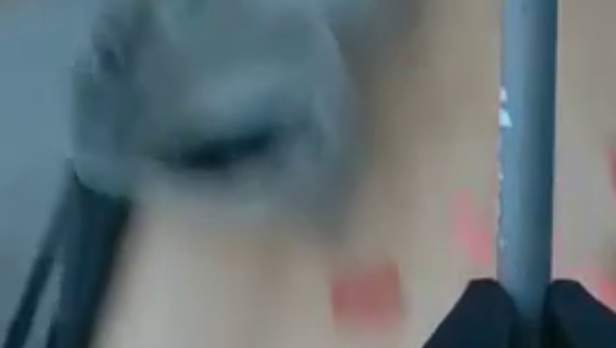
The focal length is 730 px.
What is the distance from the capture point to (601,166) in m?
0.45

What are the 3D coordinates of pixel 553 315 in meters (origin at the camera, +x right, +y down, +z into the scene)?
(0.031, 0.018, 0.089)

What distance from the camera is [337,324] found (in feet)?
1.60

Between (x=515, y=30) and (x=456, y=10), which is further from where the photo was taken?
(x=456, y=10)

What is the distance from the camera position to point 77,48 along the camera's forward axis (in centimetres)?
249.8

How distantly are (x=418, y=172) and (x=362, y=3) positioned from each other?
135 millimetres

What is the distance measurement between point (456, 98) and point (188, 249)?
236 mm

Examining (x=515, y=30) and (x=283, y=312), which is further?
(x=283, y=312)

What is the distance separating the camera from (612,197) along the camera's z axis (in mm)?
431

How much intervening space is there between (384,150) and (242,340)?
16.8 centimetres

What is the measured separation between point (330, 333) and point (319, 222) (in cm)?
8.1

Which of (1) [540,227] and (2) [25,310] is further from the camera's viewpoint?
(2) [25,310]

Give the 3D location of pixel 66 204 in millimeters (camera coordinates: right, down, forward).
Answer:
(-626, 83, 2113)

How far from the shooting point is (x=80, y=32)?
2539 mm

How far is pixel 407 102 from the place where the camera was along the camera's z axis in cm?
55.5

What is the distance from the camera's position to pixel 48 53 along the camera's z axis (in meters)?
2.56

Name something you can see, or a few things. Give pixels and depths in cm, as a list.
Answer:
- thin grey stick (520, 96): 9.8 cm

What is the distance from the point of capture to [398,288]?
0.48 meters
